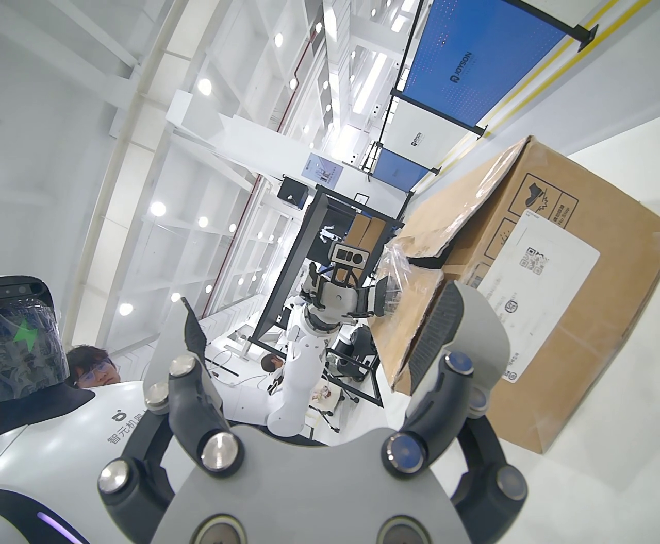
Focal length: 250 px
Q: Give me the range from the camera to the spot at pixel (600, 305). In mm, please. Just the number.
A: 192
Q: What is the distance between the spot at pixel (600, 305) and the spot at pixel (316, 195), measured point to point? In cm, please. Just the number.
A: 97.5
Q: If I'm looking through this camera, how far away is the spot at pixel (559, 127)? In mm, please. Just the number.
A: 1359
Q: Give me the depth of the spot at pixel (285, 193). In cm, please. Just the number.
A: 430.9
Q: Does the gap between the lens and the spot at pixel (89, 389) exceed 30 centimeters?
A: yep
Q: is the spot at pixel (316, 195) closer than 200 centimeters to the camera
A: yep
